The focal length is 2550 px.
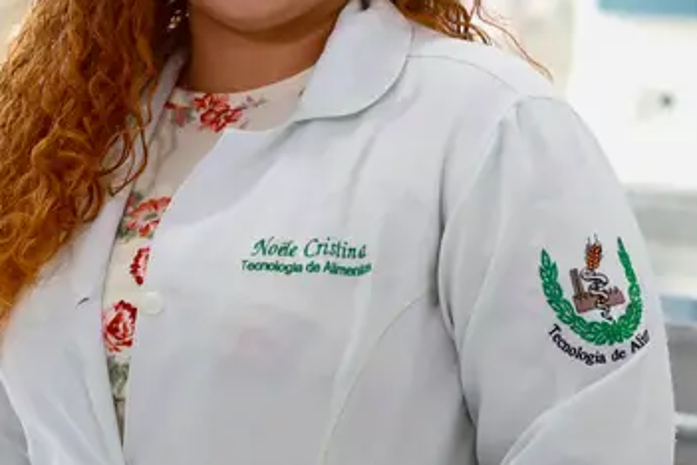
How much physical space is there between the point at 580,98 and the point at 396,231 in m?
5.38

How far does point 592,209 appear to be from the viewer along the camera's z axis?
1459 mm

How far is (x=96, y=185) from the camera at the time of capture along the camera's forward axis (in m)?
1.60

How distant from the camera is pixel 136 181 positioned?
1615mm

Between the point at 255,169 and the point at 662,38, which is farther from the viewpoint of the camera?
the point at 662,38

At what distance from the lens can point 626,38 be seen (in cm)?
668

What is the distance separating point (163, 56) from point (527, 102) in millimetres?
296

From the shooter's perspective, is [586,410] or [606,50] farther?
[606,50]

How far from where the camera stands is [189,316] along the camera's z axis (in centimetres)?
151

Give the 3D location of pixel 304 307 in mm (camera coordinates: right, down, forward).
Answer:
(-25, 43, 1481)

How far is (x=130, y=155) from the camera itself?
162 centimetres

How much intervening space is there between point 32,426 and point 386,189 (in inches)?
11.1

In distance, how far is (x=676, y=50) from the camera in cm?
656

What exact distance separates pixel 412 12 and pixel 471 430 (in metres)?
0.28

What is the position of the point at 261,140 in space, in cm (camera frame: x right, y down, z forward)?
(-5, -6, 155)

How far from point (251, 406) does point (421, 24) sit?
0.92 ft

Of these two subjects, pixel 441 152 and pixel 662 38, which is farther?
pixel 662 38

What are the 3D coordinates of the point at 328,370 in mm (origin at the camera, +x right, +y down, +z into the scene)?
(-11, 79, 1469)

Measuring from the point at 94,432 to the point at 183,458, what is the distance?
0.06 meters

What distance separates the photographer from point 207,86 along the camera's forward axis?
1.64 m

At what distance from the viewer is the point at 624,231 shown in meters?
1.48
